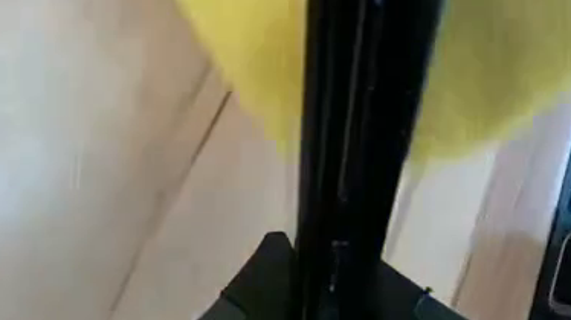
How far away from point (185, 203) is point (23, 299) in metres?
0.06

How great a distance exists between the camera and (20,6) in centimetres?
16.6

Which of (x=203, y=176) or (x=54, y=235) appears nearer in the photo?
(x=54, y=235)

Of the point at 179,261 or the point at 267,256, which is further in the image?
the point at 179,261

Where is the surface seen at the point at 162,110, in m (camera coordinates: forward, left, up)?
(0.183, 0.046, 0.018)

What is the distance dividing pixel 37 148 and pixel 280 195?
0.09 meters

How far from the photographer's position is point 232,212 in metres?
0.19

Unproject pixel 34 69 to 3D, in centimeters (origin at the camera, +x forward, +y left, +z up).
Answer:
(16.4, 8.5, 3.1)

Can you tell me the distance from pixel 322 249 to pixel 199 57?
13.9cm

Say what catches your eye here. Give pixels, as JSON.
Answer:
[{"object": "smartphone", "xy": [364, 35]}]

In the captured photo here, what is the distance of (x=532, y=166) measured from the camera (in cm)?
27.7

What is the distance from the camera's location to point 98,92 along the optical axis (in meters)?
0.17

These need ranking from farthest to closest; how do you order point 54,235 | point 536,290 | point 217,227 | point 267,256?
point 536,290, point 217,227, point 54,235, point 267,256

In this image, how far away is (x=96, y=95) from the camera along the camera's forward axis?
0.17 meters

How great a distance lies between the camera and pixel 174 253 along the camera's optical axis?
17.5cm

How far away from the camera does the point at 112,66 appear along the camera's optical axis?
0.18m

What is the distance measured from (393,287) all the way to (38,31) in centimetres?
15.0

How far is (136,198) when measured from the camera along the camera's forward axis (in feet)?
0.56
